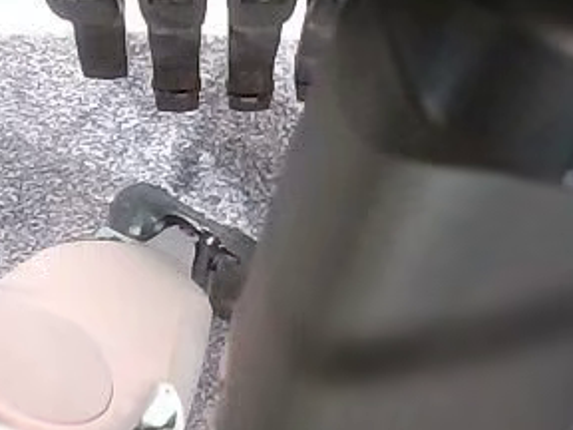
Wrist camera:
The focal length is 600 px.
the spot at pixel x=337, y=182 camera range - 6 centimeters.
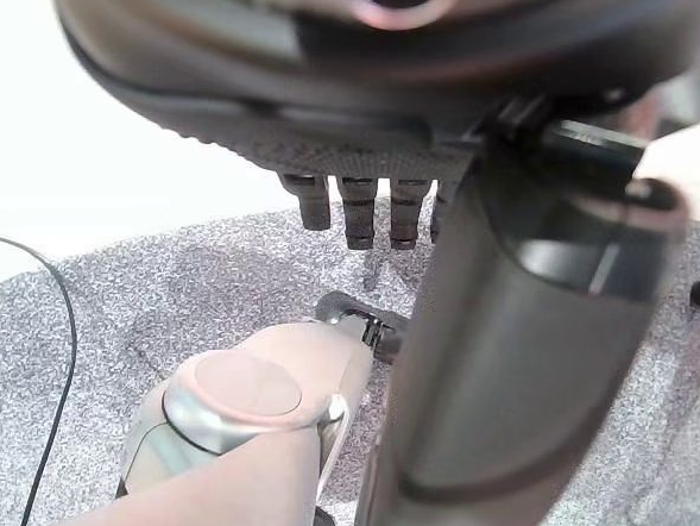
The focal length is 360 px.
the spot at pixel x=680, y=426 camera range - 52 centimeters.
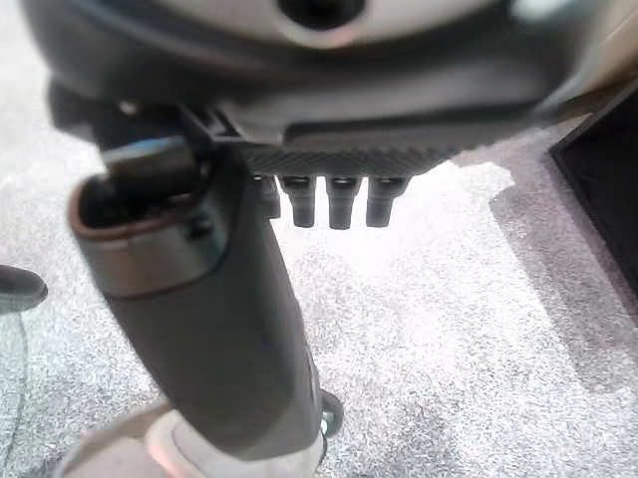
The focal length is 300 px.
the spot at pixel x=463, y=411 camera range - 43 centimeters.
